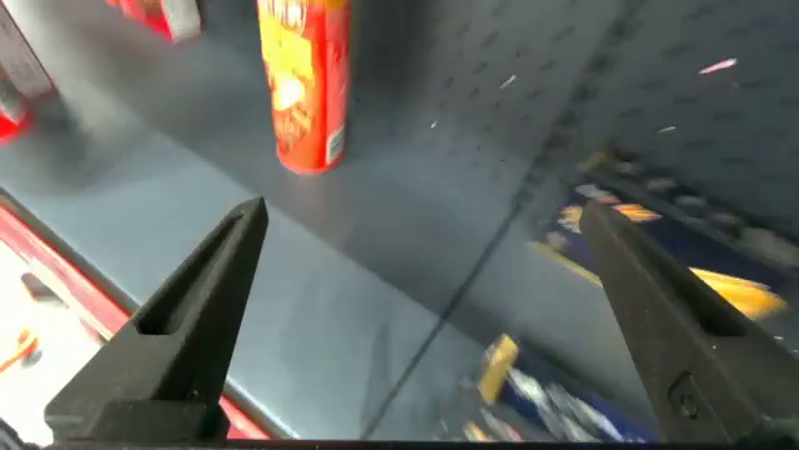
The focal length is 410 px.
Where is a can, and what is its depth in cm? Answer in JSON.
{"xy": [303, 24], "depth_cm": 28.9}
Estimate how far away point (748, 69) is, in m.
0.25
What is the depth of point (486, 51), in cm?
32.8
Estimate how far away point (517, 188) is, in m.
0.40
